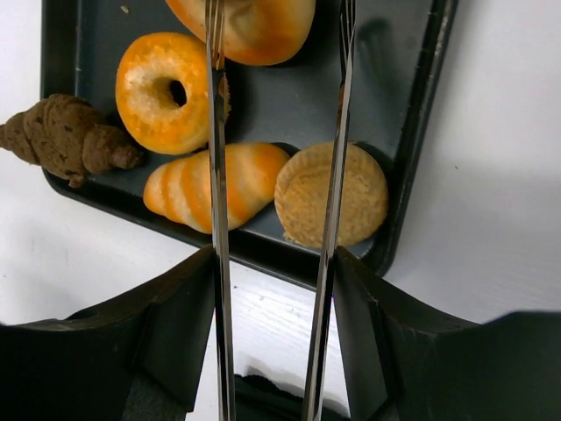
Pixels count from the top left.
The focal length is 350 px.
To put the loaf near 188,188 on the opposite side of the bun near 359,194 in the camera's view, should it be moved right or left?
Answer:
right
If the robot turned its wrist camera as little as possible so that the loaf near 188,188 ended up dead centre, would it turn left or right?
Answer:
left
